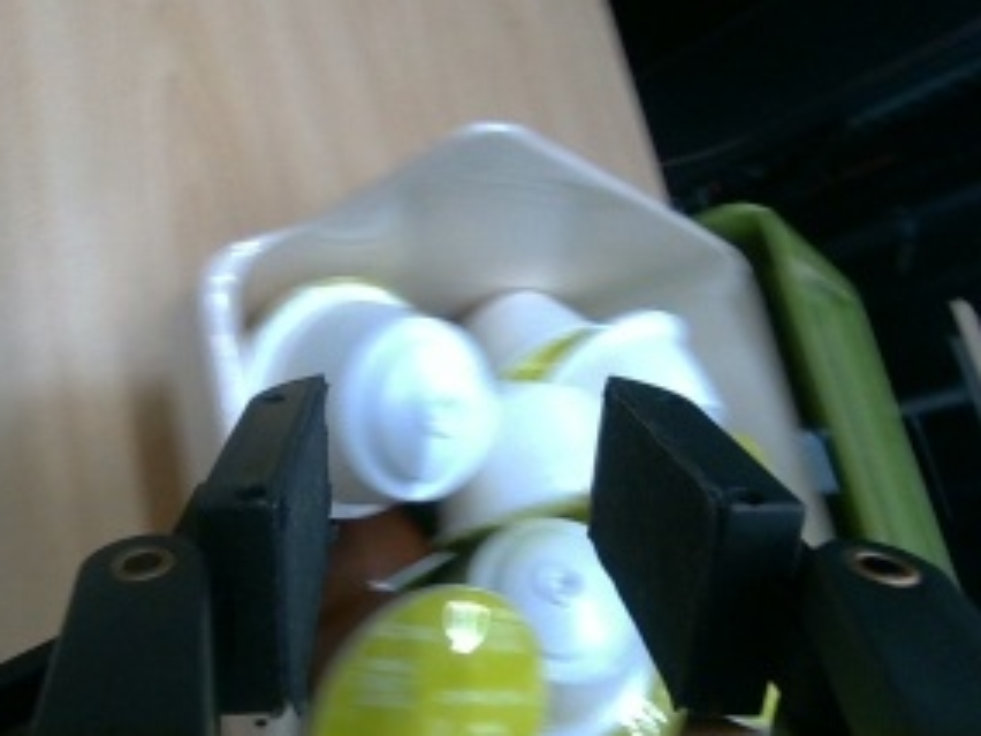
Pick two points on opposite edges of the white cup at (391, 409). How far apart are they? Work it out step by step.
True size ≈ 5.4 cm
Endpoints: (309, 286), (447, 493)
Size in the image = √((447 − 309)² + (493 − 286)²) = 249 px
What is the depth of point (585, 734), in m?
0.166
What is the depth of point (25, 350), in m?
0.177
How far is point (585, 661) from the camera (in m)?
0.153
